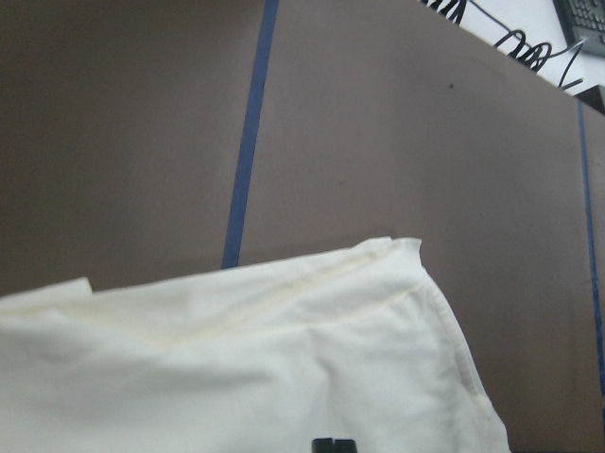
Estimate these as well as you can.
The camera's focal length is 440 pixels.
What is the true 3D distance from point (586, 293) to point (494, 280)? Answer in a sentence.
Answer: My estimate is 142 millimetres.
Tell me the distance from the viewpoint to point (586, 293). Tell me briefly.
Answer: About 450 millimetres from the camera.
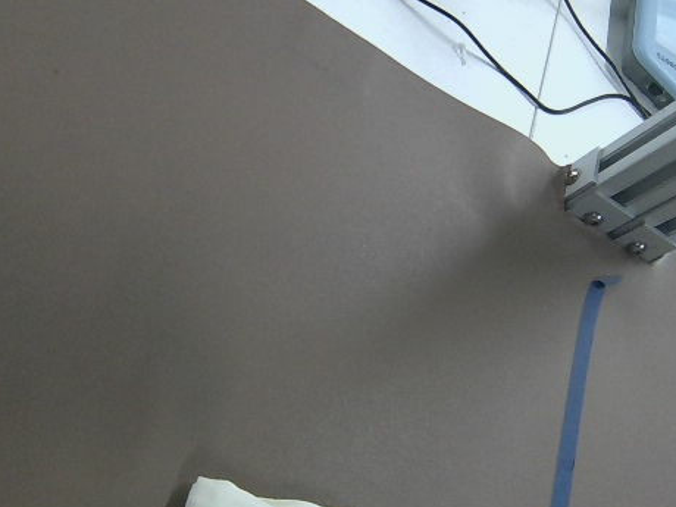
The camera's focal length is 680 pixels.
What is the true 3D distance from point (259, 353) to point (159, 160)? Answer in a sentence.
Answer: My estimate is 89 millimetres.
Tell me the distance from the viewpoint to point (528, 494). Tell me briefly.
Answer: About 301 millimetres from the camera.
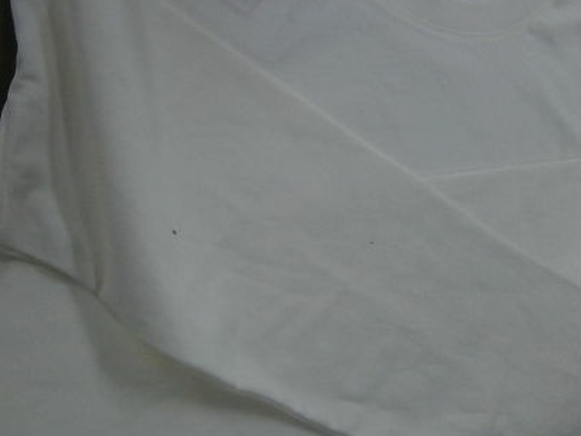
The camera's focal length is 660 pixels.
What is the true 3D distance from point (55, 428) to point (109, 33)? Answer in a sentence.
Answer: My estimate is 166 millimetres.
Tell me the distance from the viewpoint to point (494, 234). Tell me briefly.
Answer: About 370 millimetres from the camera.
